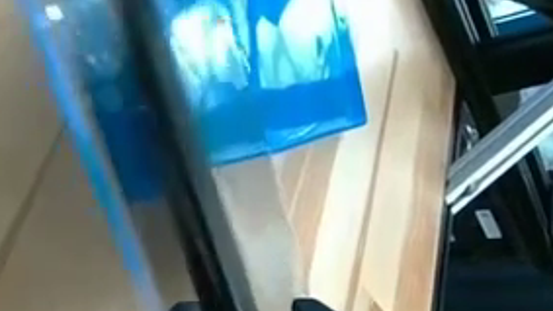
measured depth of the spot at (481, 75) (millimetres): 526
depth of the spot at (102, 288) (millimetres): 177
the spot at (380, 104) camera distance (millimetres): 380
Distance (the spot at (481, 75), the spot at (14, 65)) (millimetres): 428
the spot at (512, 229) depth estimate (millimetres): 661
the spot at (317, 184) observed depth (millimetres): 296
